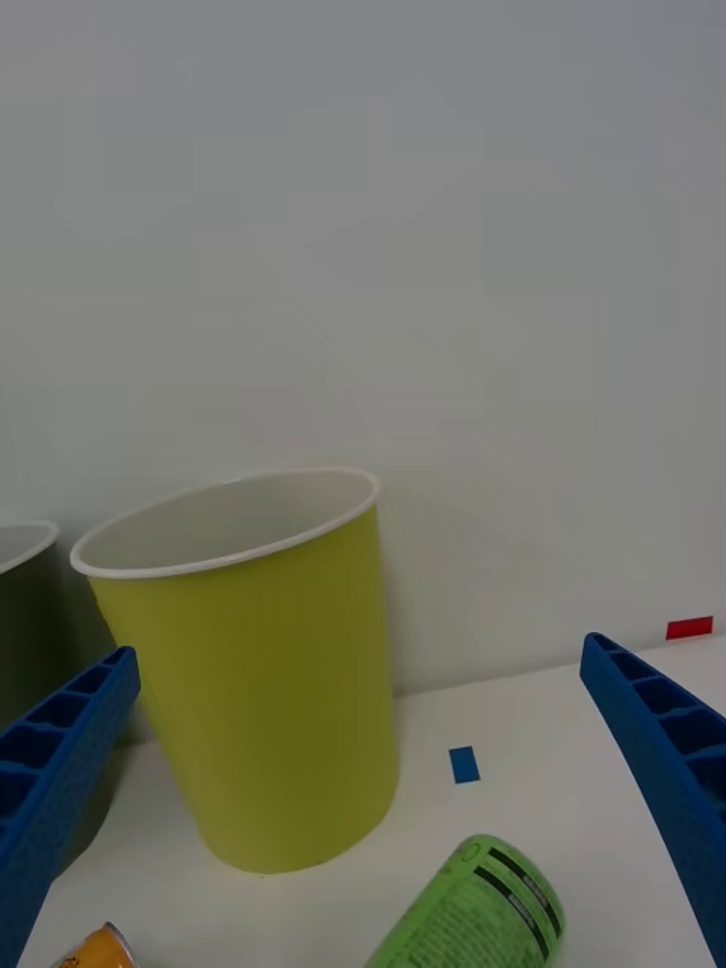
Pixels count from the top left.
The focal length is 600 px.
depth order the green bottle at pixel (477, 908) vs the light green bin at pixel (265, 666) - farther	light green bin
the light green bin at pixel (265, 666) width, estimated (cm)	16.5
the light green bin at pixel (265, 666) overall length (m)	0.283
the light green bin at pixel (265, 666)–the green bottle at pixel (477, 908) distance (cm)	15.7
